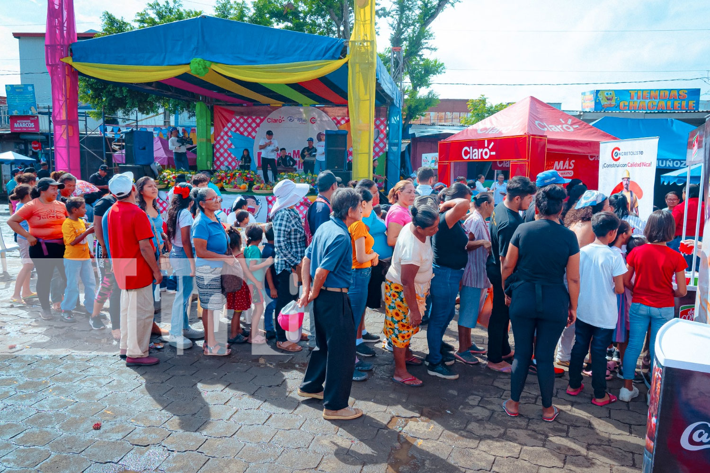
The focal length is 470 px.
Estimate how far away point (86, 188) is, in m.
6.25
